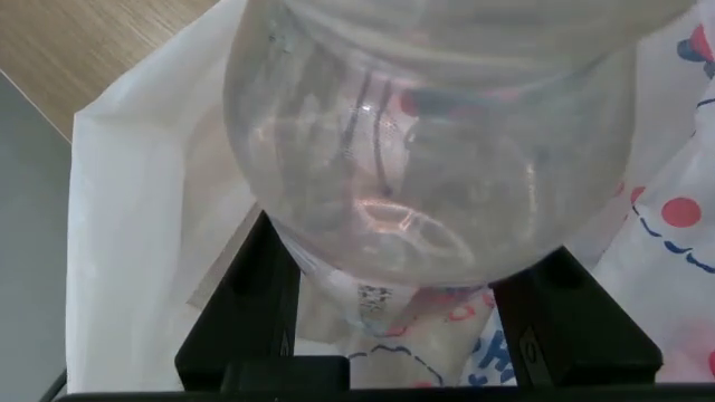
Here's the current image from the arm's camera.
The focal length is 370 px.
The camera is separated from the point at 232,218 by 21.0 cm.
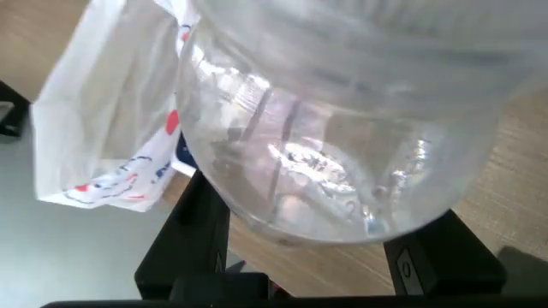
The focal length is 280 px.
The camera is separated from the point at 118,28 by 26.8 cm.
